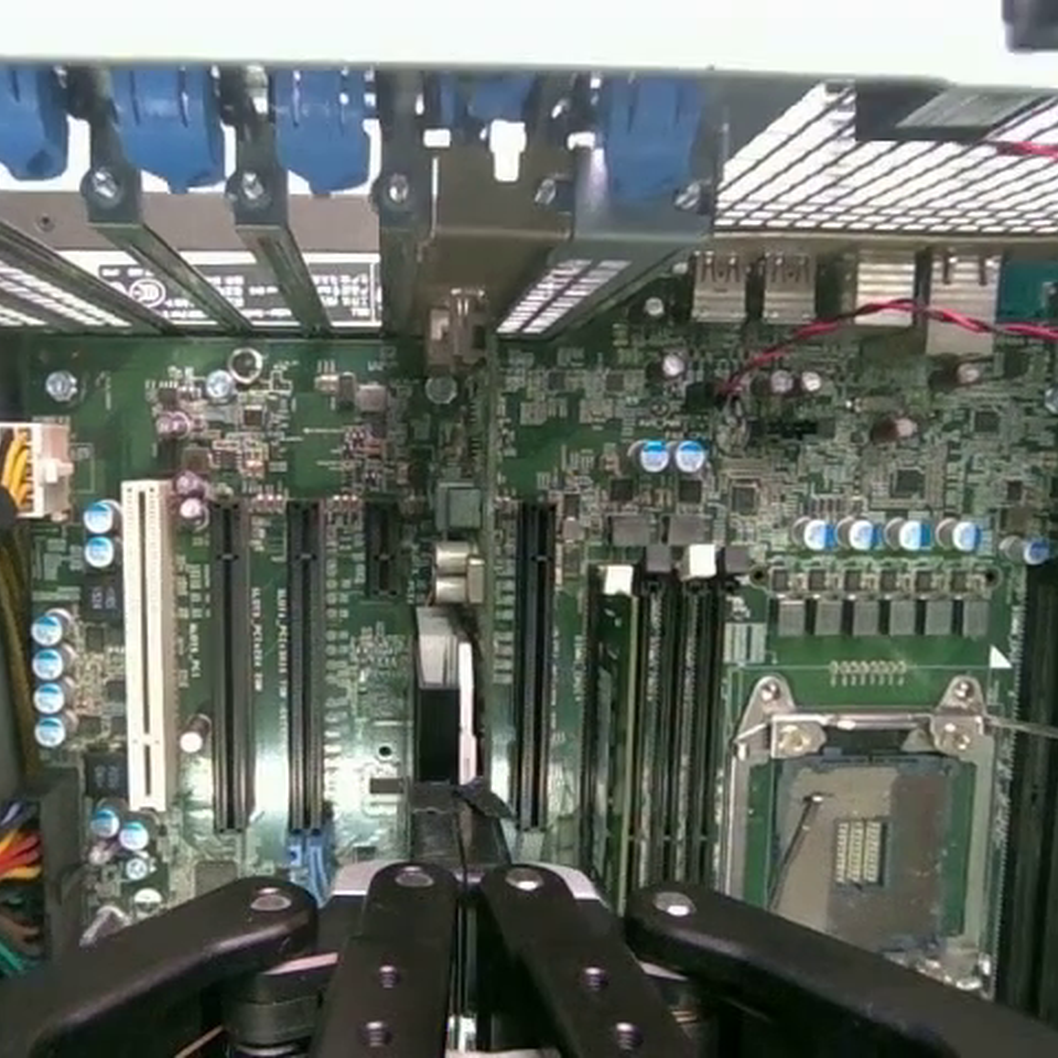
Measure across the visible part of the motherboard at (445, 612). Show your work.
Actual size ≈ 27.4 cm
Edges: (34, 580), (1020, 657)
Size in the image = √((1020 - 34)² + (657 - 580)²) = 989 px
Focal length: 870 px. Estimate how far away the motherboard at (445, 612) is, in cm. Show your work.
Depth = focal length × actual size / size in the image = 870 × 27.4 / 989 = 24.1 cm
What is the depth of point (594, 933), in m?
0.093
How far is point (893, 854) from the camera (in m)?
0.245
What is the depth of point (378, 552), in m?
0.233
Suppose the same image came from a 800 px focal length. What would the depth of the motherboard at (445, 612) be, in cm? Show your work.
Depth = focal length × actual size / size in the image = 800 × 27.4 / 989 = 22.2 cm
